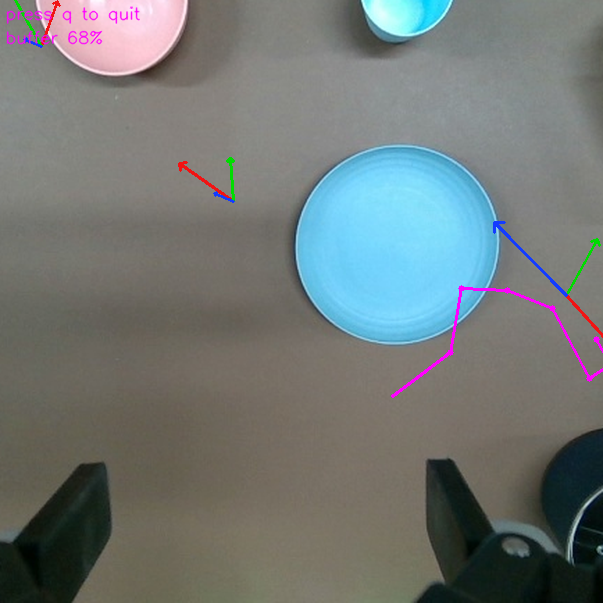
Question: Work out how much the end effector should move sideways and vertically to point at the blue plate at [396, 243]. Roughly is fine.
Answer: right: 4 inches and up: 2 inches

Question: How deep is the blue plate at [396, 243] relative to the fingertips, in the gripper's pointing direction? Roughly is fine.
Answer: 16 inches

